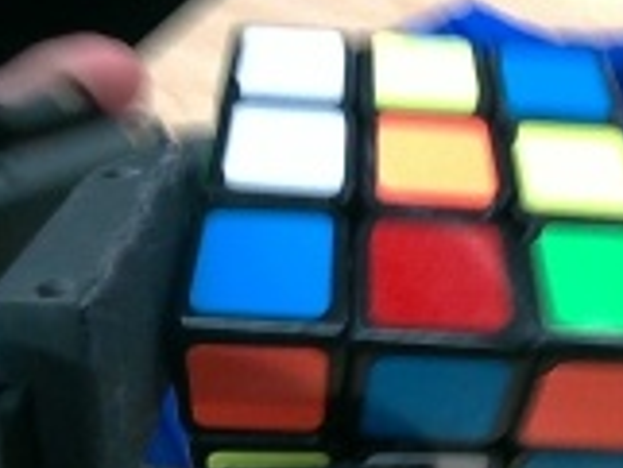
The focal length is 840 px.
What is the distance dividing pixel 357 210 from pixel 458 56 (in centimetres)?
3.6

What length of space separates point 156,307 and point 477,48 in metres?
0.07

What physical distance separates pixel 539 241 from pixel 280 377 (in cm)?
3.6

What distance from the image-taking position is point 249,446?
0.11 m

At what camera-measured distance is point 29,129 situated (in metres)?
0.15

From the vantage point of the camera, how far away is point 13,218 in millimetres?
144

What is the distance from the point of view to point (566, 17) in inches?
13.91

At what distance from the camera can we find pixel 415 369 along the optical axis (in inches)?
3.82

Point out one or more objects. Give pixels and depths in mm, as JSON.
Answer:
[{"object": "cube", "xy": [431, 272], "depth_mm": 101}]

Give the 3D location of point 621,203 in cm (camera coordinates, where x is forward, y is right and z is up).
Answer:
(9.3, 3.5, 0.4)

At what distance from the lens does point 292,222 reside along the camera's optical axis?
4.18 inches

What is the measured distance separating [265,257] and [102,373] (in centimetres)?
3.5

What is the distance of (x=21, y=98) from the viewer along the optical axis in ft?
0.51

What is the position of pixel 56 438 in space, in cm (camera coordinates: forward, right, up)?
(7.0, -2.0, -1.6)

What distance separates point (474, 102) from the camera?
12.2 cm
